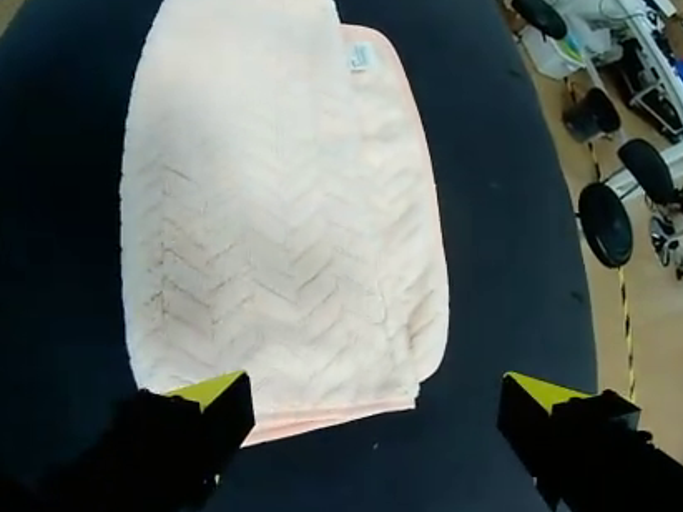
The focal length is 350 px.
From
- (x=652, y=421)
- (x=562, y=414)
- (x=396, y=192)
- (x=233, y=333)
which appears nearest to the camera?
(x=562, y=414)

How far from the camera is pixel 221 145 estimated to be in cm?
21.2

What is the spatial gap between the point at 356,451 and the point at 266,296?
0.393 ft

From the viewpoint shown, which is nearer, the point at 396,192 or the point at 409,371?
the point at 409,371

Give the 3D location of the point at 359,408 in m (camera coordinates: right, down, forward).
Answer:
(0.009, 0.084, 0.181)

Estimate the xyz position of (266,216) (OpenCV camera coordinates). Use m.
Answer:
(-0.046, -0.024, 0.211)

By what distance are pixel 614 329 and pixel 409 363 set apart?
1.581 metres

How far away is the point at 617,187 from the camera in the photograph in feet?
3.925

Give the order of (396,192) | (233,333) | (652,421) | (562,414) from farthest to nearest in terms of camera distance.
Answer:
(652,421), (396,192), (233,333), (562,414)

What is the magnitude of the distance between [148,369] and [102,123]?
0.202 metres

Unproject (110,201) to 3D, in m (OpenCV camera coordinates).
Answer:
(-0.169, -0.039, 0.212)

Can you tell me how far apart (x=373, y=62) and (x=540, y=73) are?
1.795 meters

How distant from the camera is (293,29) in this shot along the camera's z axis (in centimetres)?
25.5

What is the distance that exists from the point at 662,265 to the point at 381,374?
2.274m

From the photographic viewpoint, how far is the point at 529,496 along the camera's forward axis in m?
0.224

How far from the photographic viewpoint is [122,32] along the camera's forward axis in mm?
243

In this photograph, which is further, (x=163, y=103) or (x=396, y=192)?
(x=396, y=192)

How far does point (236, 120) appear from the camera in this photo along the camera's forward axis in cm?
22.1

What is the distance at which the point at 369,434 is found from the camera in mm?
214

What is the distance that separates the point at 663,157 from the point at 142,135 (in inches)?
65.55

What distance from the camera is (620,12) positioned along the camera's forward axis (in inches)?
36.96

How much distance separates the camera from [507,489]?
0.729 ft

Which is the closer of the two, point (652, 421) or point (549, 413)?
point (549, 413)
